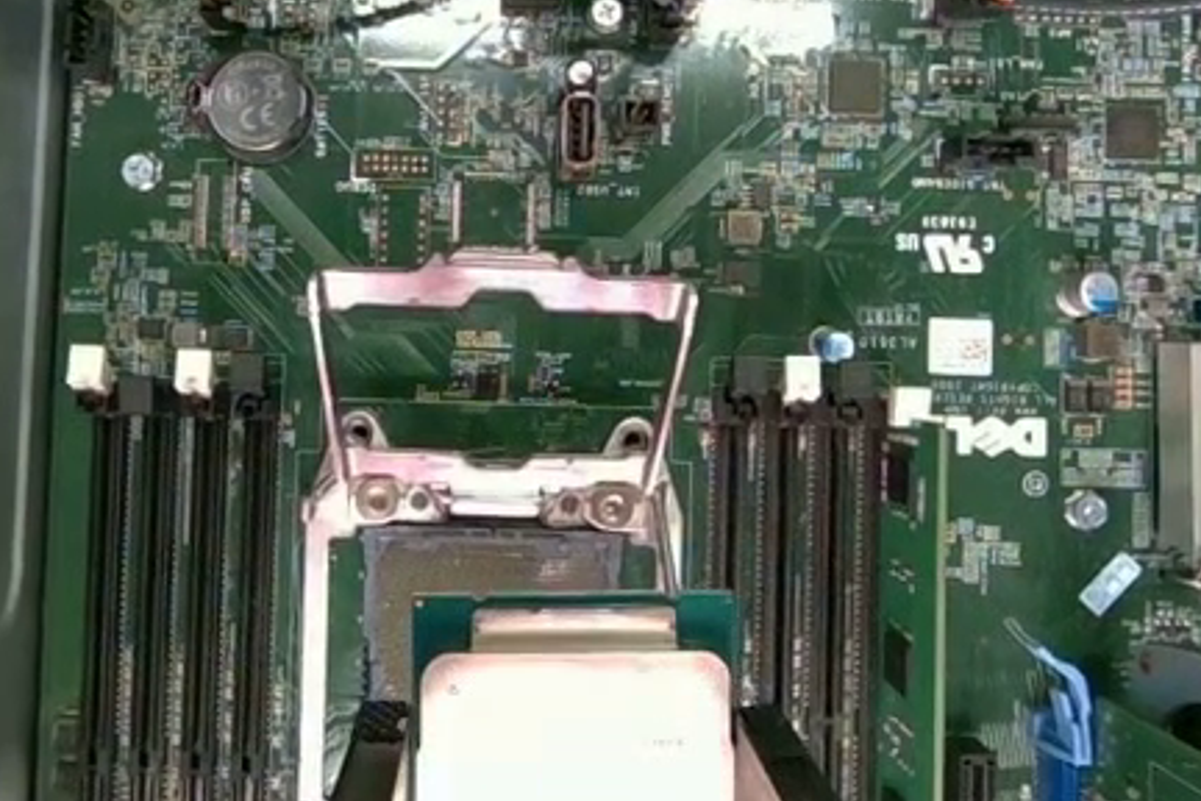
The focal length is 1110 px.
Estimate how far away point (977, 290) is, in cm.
22.6
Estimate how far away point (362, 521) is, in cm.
21.7
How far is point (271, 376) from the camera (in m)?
0.217
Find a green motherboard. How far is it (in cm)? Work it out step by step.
Location: (963, 223)
Edge pixels: (55, 417), (1158, 463)
Size in pixels = √((1158 - 55)² + (463 - 417)²) = 1104 px
Actual size ≈ 22.5 cm
Distance from the camera = focal length × actual size / size in pixels = 1110 × 22.5 / 1104 = 22.6 cm
